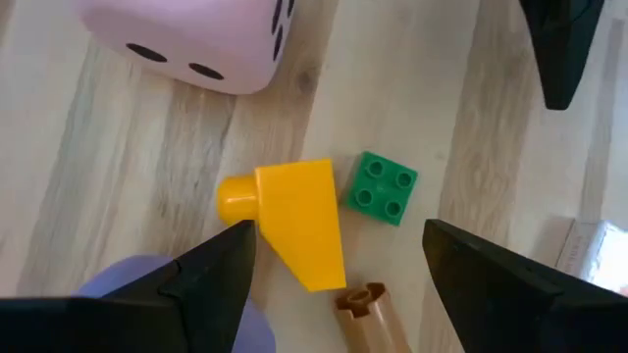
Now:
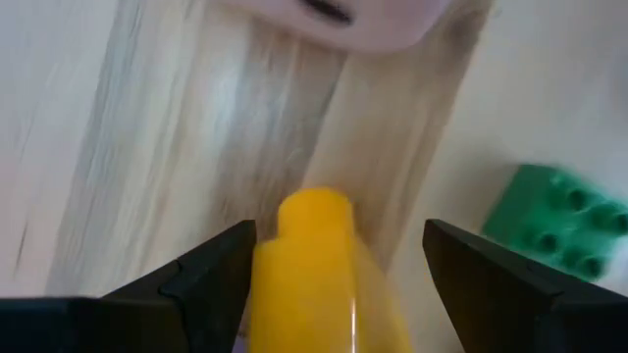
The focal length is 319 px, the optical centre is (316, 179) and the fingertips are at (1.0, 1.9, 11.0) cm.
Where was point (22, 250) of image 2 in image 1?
[0, 260]
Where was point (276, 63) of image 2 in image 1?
[190, 106]
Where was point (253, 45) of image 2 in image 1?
[175, 97]
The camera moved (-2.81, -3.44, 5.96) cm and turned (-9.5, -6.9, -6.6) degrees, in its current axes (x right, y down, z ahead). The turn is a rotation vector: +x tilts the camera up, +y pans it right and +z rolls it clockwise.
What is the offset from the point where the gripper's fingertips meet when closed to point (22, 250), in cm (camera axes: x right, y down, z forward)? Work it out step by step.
Match in image 1: (0, 260)
Lens distortion: small
Corrected for the turn = (0, 260) rotated by (9.5, 6.9, 6.6) degrees = (69, 170)
Parallax in y = 170 - 250 = -80 px
Pixels from centre = 170 - 179 = -9 px
Depth = (focal length * move down - pixels from centre * move ahead) / parallax = (319 * (-3.44) - (-9) * 5.96) / (-80) = (-1097.36 - (-53.64)) / (-80) = -1043.72 / (-80) = 13.0 cm
Right of the camera: about -12.2 cm
Down from the camera: about 3.0 cm
From the fingertips = (right, down, depth) - fingertips = (-12.2, 3.0, 13.0) - (1.0, 1.9, 11.0) = (-13.2, 1.1, 2.0) cm
Between the fingers? no
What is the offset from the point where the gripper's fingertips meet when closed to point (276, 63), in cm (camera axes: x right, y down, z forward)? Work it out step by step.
Match in image 1: (190, 106)
Lens distortion: small
Corrected for the turn = (190, 106) rotated by (9.5, 6.9, 6.6) degrees = (239, 39)
Parallax in x = 239 - 276 = -37 px
Pixels from centre = 239 - 316 = -77 px
Depth = (focal length * move right - pixels from centre * move ahead) / parallax = (319 * (-2.81) - (-77) * 5.96) / (-37) = (-896.39 - (-458.92)) / (-37) = -437.47 / (-37) = 11.8 cm
Right of the camera = (x - centre x) * depth / focal length = (276 - 316) * 11.8 / 319 = -1.5 cm
Down from the camera = (y - centre y) * depth / focal length = (63 - 179) * 11.8 / 319 = -4.3 cm
From the fingertips = (right, down, depth) - fingertips = (-1.5, -4.3, 11.8) - (1.0, 1.9, 11.0) = (-2.5, -6.2, 0.8) cm
Between the fingers? no
